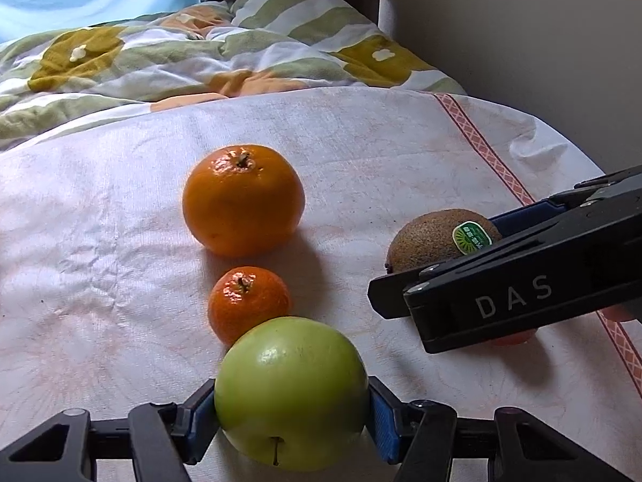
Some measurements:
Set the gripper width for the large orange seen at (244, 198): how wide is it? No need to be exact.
0.06 meters
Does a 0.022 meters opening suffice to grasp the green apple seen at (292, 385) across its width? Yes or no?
no
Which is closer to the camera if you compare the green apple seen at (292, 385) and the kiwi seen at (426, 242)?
the green apple
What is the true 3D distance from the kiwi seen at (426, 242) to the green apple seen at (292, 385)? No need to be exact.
0.10 meters
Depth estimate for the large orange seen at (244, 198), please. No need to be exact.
0.18 meters
